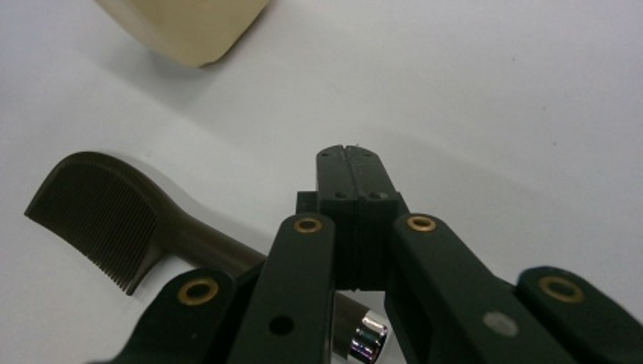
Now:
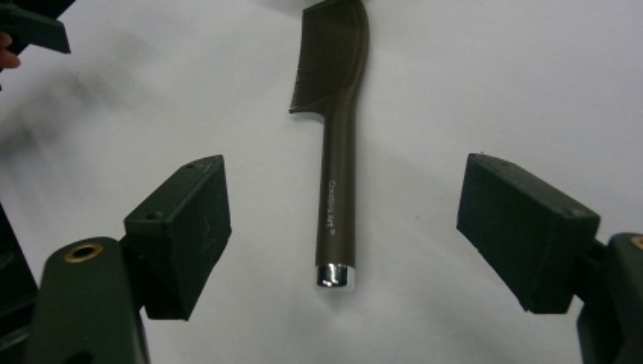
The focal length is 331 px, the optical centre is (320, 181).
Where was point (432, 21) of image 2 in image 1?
[284, 110]
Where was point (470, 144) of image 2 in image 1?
hidden
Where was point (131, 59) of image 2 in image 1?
out of view
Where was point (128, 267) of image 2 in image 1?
on the gripper
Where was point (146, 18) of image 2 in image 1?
out of view
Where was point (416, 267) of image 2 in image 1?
out of view
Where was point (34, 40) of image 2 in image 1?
out of view
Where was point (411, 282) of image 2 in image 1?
out of view
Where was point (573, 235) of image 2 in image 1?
on the gripper
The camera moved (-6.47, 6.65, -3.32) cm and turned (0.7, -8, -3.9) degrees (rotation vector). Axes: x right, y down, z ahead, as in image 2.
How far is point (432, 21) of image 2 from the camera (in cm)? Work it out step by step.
Match in image 1: (284, 110)
Lens distortion: small
Without the rotation = (284, 110) rotated by (-0.7, 8, 3.9) degrees = (335, 114)
Disparity in x = 335 − 432 = -97 px
Pixels from centre = 335 − 320 = 15 px
Depth = (focal length × move right − pixels from centre × move ahead) / disparity = (331 × (-6.47) − 15 × (-3.32)) / (-97) = (-2141.57 − (-49.8)) / (-97) = -2091.77 / (-97) = 21.6 cm
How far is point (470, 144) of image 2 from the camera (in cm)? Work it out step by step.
Match in image 1: hidden, so can't triangulate
Depth by eye ≈ 16.9 cm
